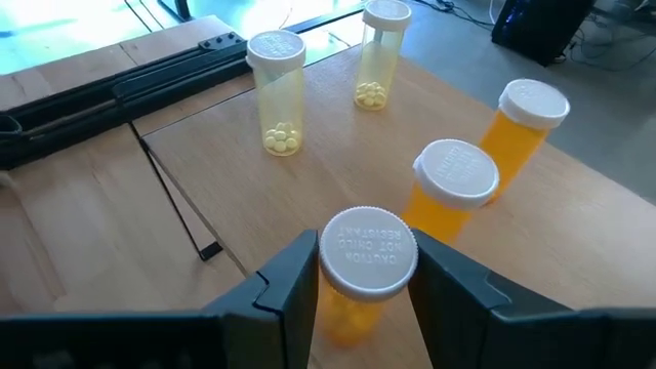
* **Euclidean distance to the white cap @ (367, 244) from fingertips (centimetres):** 1.8
